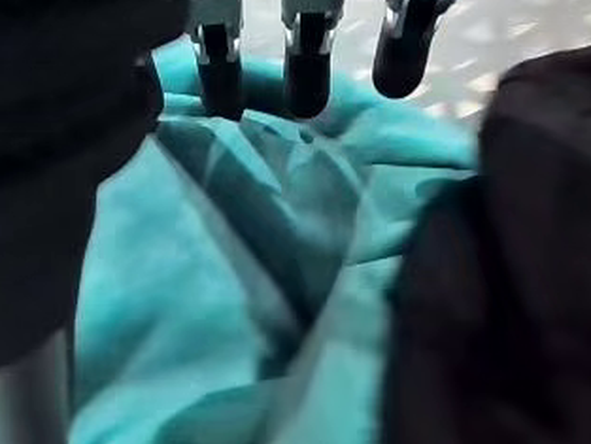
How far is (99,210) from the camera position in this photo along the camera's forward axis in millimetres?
167

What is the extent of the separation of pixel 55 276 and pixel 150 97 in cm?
2.5

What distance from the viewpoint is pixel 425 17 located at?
0.508ft

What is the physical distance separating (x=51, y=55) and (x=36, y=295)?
30mm

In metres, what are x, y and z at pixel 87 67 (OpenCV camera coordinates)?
(-0.022, -0.016, 0.059)

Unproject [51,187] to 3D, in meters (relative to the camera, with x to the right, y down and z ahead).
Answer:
(-0.027, -0.004, 0.064)

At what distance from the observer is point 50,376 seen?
7.8 cm

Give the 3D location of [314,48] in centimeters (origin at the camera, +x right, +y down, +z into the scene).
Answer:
(0.5, -4.8, 16.4)

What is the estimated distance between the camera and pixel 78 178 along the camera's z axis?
66 mm

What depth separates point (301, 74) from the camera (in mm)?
169

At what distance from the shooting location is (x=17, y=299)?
0.067 metres

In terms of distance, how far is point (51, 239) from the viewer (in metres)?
0.067

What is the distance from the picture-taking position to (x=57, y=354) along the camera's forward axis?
8.0 cm

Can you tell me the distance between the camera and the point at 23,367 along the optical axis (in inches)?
2.84

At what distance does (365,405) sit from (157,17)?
9.8 centimetres
